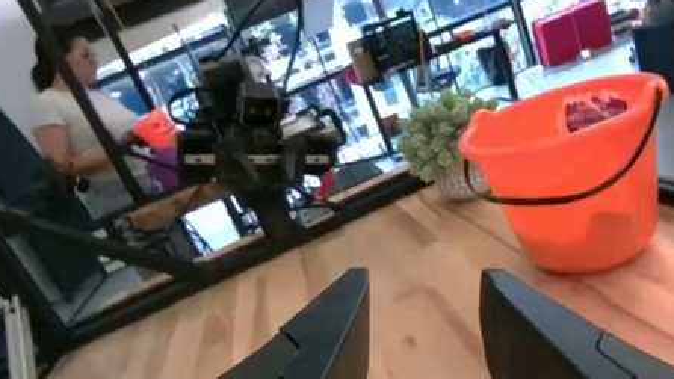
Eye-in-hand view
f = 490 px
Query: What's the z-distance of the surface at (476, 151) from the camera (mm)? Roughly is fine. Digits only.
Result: 374
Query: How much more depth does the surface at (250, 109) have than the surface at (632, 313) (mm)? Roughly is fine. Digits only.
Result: 268
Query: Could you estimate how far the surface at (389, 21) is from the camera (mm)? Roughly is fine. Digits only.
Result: 3671
